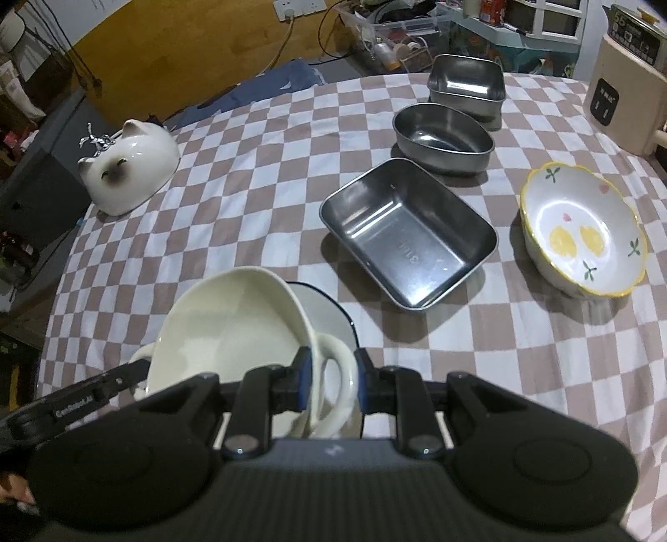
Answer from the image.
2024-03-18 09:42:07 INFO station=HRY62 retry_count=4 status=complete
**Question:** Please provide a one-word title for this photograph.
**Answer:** Tableware

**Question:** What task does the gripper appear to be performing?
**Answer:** Handling a cream two-handled pot

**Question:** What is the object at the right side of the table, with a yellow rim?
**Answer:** A bowl with a painted fruit pattern

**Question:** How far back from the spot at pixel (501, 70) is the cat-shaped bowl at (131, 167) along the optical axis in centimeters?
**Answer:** 6.1

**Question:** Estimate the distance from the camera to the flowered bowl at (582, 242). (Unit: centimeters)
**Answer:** 23.7

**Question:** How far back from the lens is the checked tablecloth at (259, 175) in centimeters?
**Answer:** 37.4

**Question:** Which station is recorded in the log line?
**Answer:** HRY62

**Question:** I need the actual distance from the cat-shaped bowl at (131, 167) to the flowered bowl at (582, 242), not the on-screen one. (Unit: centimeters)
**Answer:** 59.3

